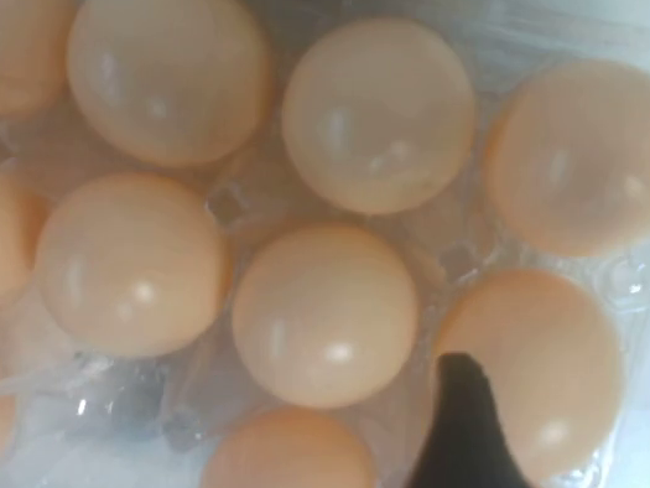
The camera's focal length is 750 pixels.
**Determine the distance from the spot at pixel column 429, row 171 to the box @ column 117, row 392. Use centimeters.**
The estimated distance from the box @ column 117, row 392 to the spot at pixel column 429, row 171 is 12.2 centimeters.

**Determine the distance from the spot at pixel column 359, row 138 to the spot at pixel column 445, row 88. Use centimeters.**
The estimated distance from the spot at pixel column 445, row 88 to the spot at pixel column 359, row 138 is 2.2 centimeters.

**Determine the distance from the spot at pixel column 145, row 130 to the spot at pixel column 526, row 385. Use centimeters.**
The estimated distance from the spot at pixel column 526, row 385 to the spot at pixel column 145, row 130 is 10.2 centimeters.

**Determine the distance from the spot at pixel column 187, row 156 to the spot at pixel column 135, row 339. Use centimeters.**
The estimated distance from the spot at pixel column 135, row 339 to the spot at pixel column 187, row 156 is 4.3 centimeters.

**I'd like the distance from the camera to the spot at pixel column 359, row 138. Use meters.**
The distance from the camera to the spot at pixel column 359, row 138 is 0.164 meters.

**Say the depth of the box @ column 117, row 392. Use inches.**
The distance between the lens and the box @ column 117, row 392 is 8.9 inches.

